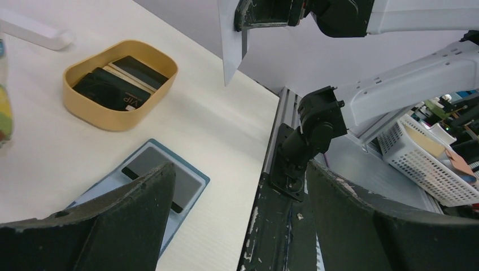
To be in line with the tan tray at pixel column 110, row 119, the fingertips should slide 16.5cm left.
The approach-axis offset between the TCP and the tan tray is 13.1cm.
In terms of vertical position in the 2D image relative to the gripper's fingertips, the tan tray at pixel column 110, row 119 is further up.
